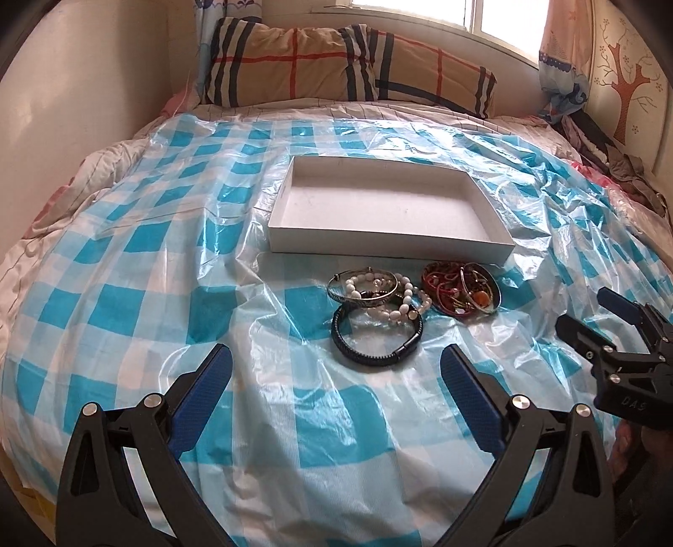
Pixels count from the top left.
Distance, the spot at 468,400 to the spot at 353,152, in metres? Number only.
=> 0.507
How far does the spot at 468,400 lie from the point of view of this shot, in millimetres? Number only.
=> 80
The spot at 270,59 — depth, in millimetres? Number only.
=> 655
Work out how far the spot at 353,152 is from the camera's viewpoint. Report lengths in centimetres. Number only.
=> 49.0
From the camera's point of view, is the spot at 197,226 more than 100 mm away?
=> Yes.
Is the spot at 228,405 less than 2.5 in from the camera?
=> No.
